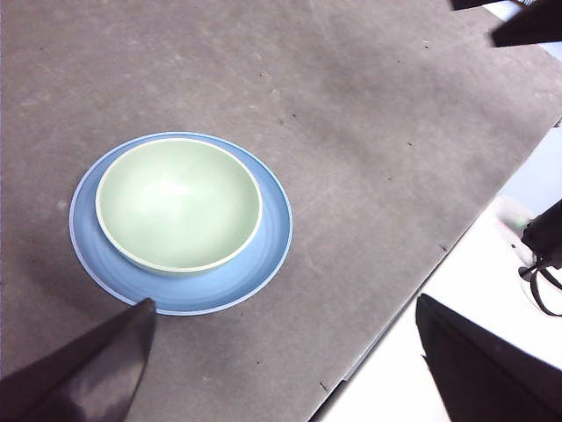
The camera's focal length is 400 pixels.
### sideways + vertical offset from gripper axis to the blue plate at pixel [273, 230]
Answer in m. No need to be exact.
0.02 to the left, 0.09 down

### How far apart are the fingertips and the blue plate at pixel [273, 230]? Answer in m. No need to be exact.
0.28

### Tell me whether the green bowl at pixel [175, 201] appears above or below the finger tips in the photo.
above

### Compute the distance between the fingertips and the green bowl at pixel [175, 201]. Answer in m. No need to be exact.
0.30

